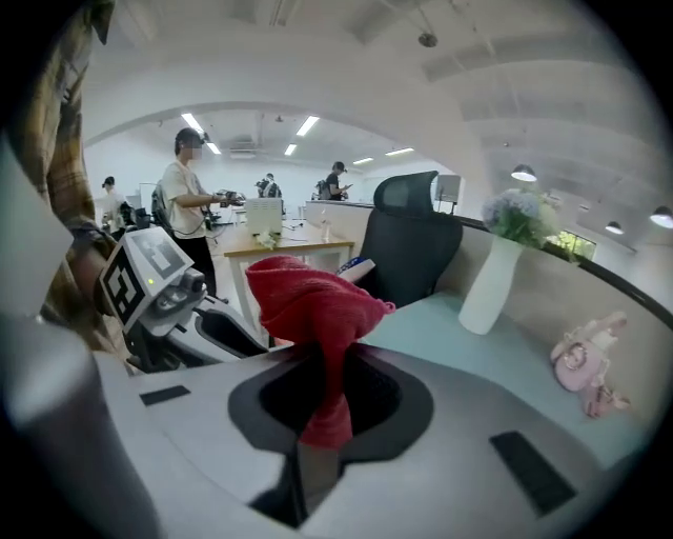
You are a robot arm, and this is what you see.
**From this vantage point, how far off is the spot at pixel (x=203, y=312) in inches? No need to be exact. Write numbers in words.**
Six inches

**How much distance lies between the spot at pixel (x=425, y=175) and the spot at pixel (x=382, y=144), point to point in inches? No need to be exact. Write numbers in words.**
One hundred ninety-nine inches

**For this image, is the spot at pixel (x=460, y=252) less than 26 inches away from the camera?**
Yep

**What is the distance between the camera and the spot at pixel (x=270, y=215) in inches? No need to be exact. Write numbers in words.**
Forty-one inches

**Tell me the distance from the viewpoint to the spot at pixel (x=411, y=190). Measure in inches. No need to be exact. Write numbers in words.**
Twenty inches

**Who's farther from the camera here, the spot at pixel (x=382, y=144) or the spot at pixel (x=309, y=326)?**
The spot at pixel (x=382, y=144)

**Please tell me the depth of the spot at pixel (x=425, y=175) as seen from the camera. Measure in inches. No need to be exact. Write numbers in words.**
Seventeen inches

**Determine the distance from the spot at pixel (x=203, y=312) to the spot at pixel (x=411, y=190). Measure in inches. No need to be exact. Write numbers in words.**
Twenty-five inches

